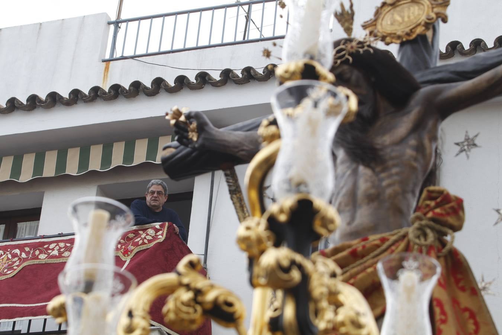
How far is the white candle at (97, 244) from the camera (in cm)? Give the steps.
Edge pixels: (101, 209), (87, 280)
Physical span ≈ 20.8 cm
Apparent span = √((101 − 87)² + (280 − 209)²) = 72 px
Focal length ≈ 950 px
Distance from the camera = focal length × physical span / apparent span = 950 × 20.8 / 72 = 274.4 cm
